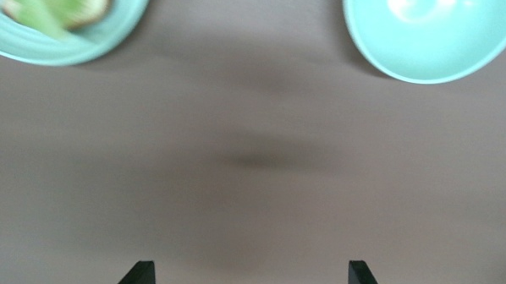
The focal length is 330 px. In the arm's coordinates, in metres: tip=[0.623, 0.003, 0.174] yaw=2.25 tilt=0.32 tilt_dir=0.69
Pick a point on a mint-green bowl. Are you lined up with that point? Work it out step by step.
Mint-green bowl: at (435, 5)
Spot straight below the gripper: (261, 134)
Offset right in the image ≈ 0.152 m
Offset up in the image ≈ 0.119 m
Image right, in the arm's axes = (cos(yaw), sin(yaw)) = (cos(2.25), sin(2.25)) = (-0.628, 0.778)
Image up, in the arm's axes = (-sin(yaw), cos(yaw)) = (-0.778, -0.628)
Move = offset right × image right + offset up × image up = 0.152 × (-0.628, 0.778) + 0.119 × (-0.778, -0.628) = (-0.188, 0.044) m
New position = tip + move = (0.623, 0.003) + (-0.188, 0.044) = (0.435, 0.047) m
Distance to move = √((-0.188)² + 0.044²) = 0.193 m
Lined up (within 0.02 m)? 0.193 ≥ 0.02, so no
